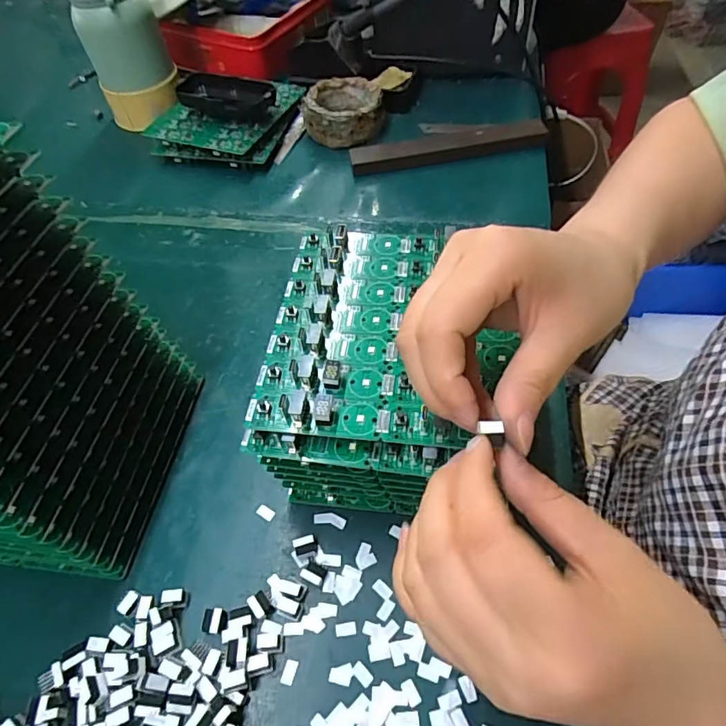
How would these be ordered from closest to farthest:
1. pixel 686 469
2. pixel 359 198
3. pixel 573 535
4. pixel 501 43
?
pixel 573 535, pixel 686 469, pixel 359 198, pixel 501 43

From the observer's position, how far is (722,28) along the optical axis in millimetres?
2101

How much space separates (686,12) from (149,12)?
2.562 metres

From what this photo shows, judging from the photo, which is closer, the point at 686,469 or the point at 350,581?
the point at 686,469

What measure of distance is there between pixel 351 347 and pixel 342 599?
14.4cm

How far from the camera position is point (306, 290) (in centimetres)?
29.9

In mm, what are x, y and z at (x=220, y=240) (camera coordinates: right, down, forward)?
(-137, -117, 480)

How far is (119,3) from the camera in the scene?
0.505m

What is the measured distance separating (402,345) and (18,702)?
0.913ft

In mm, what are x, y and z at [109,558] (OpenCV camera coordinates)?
(-148, 114, 291)

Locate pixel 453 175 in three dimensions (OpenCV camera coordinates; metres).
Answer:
(0.093, -0.194, 0.515)

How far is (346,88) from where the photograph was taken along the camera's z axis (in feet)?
1.900

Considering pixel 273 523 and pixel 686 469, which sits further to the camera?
pixel 273 523

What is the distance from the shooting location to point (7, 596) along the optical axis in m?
0.297

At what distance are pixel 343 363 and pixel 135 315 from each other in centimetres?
15.0

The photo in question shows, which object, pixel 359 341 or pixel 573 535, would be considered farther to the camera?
pixel 359 341

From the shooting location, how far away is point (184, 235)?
0.488m

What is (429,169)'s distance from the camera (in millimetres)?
524

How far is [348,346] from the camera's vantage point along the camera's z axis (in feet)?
0.900

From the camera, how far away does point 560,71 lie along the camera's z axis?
1.328 meters

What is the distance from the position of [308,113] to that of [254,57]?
149mm

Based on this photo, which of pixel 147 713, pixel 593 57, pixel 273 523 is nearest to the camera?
pixel 147 713

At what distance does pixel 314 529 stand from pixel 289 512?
21 millimetres
